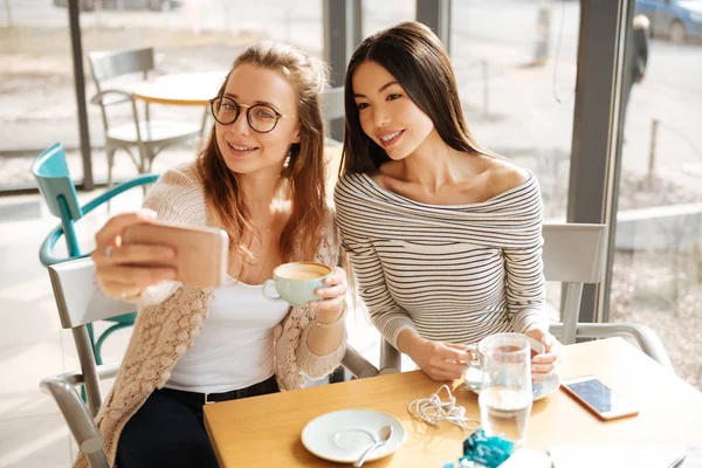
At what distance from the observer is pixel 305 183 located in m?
1.80

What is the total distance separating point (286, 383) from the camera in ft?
5.82

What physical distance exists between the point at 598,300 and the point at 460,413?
1475 mm

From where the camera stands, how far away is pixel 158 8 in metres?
5.32

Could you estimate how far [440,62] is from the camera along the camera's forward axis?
173 centimetres

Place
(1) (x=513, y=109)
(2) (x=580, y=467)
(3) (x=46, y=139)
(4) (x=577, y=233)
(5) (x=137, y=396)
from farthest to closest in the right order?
(3) (x=46, y=139), (1) (x=513, y=109), (4) (x=577, y=233), (5) (x=137, y=396), (2) (x=580, y=467)

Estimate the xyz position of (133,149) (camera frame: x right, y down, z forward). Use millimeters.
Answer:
(-1534, -600, 5723)

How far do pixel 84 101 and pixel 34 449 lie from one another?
10.2 ft

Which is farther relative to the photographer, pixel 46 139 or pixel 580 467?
pixel 46 139

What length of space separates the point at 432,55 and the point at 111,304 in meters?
0.87

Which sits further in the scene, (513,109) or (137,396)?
(513,109)

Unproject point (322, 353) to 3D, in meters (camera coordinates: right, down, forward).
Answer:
(-0.06, 0.26, 1.74)

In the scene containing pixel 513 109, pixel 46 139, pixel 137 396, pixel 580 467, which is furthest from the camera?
pixel 46 139

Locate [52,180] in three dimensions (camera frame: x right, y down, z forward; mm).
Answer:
(-836, -149, 2264)

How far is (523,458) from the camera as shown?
1.17 meters

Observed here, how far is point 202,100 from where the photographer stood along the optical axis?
13.0ft

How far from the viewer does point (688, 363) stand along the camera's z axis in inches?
96.3

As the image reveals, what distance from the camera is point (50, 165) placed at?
2506 mm

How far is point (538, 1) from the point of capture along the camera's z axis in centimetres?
300

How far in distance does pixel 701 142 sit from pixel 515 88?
3.85 ft

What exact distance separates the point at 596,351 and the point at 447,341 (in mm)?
388

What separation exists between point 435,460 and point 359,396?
0.23 m

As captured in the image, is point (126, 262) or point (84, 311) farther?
point (84, 311)
